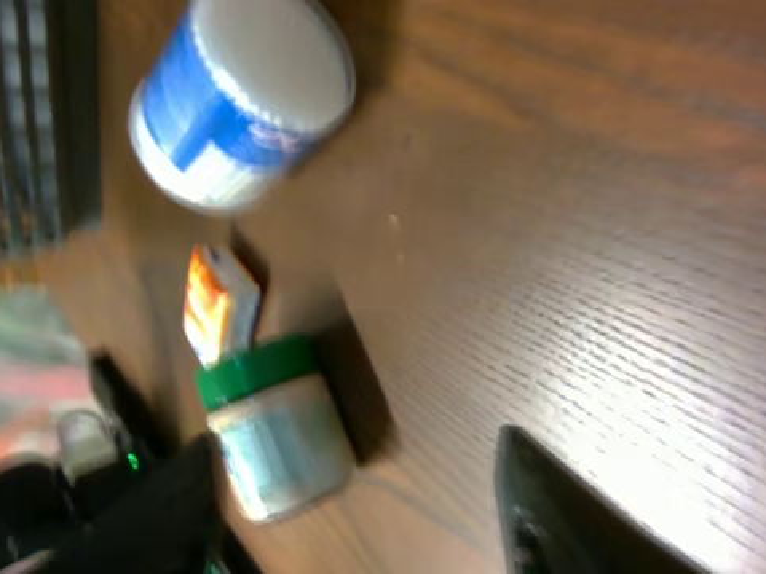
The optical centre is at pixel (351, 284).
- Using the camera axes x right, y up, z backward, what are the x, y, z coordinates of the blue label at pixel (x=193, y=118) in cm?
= (-6.7, 7.1, -22.0)
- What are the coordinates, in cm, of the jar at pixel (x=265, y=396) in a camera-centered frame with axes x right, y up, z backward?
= (-4.2, -5.5, -25.6)
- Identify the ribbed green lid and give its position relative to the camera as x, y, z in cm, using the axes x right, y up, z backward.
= (-3.6, -3.8, -26.3)
